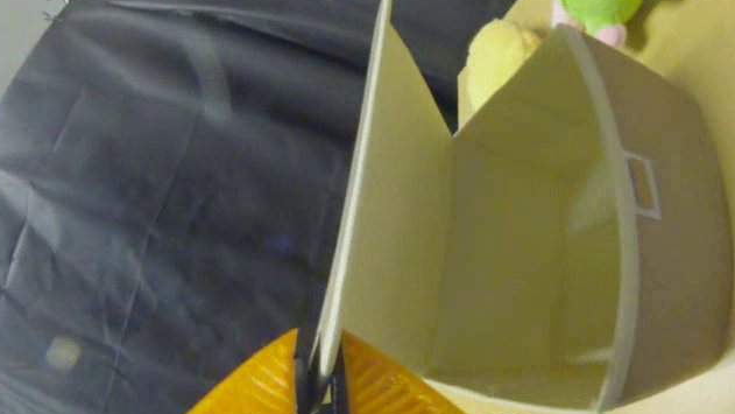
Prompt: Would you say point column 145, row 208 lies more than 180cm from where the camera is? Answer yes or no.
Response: No.

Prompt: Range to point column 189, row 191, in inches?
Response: About 33.3in.

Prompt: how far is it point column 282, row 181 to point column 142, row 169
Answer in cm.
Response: About 36.2cm.

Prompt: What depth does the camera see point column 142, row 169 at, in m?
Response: About 0.833m.

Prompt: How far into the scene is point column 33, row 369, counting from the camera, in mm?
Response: About 655mm.

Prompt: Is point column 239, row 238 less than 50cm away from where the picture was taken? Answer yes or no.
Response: No.

